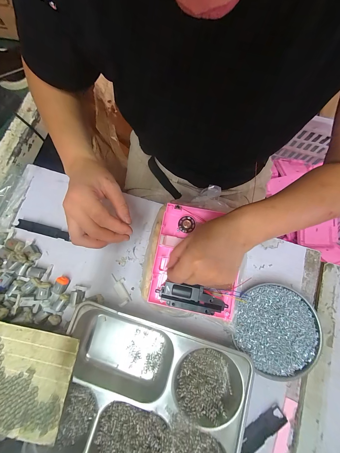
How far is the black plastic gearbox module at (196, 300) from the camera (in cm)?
27.9
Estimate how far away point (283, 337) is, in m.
0.286
